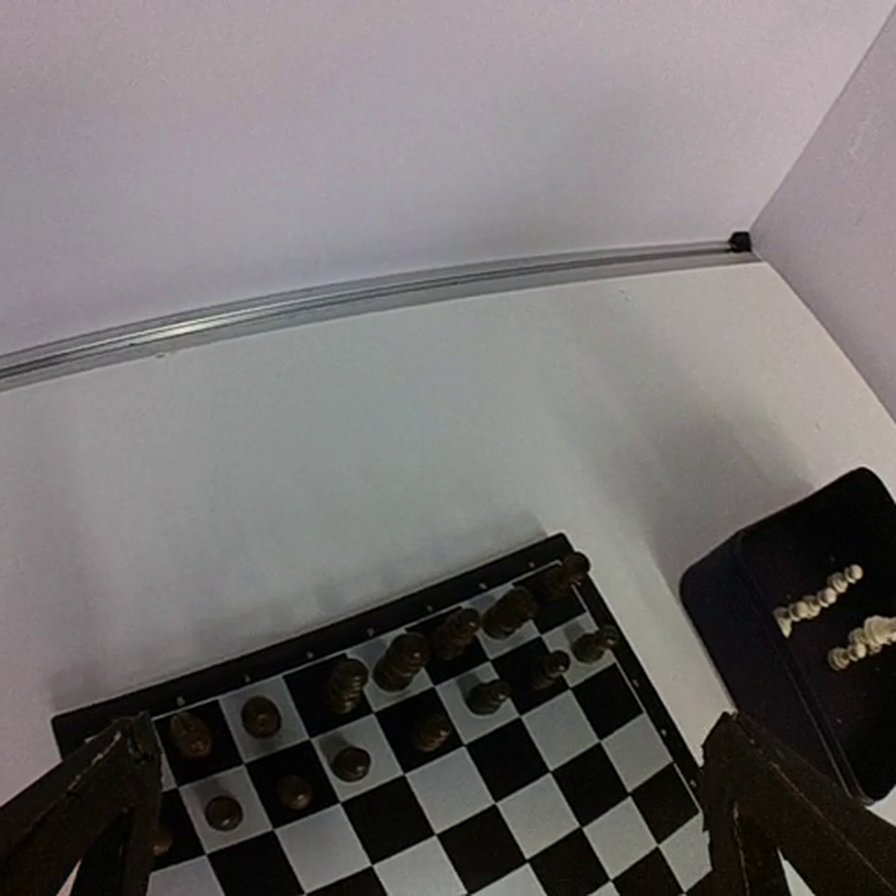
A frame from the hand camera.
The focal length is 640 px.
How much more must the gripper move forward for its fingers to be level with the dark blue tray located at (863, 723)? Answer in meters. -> 0.158 meters ahead.
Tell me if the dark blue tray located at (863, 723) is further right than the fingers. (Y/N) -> Y.
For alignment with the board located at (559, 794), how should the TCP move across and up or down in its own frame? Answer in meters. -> Move the gripper 0.060 meters right and 0.178 meters down.
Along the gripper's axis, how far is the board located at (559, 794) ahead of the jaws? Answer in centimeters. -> About 10.6 centimeters.
